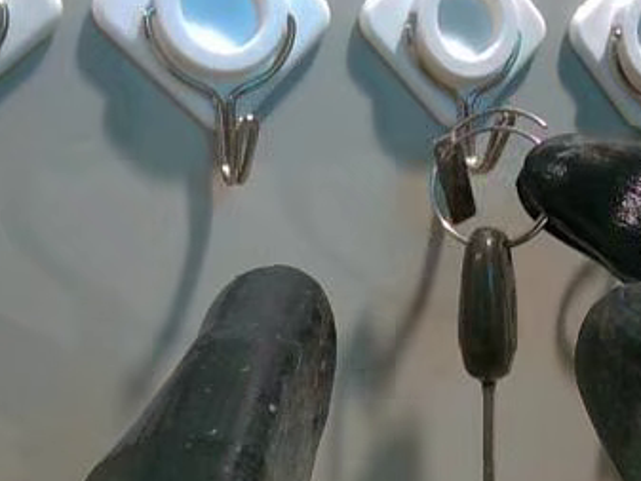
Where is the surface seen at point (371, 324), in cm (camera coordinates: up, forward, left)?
(-2.0, 18.7, -1.3)

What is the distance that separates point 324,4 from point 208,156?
1.68 inches

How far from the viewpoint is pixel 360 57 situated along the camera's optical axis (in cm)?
18.0

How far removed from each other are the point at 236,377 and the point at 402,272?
0.389 feet

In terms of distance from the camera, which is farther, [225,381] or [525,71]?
[525,71]

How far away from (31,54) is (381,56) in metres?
0.074

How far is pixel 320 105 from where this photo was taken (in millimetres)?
178

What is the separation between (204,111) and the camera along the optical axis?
16.7cm

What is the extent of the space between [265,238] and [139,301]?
0.030 m

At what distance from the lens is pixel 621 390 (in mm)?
88

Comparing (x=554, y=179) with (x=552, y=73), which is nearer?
(x=554, y=179)

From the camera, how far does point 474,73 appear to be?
0.181m

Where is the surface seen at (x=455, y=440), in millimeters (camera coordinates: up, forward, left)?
(-51, 197, -35)

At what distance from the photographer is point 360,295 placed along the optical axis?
0.608 ft

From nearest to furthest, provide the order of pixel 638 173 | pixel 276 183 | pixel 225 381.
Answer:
pixel 225 381, pixel 638 173, pixel 276 183

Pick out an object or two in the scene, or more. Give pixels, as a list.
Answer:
- key ring (480, 164)
- black-headed key (485, 310)

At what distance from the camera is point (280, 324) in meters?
0.085

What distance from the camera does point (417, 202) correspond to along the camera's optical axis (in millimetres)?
188
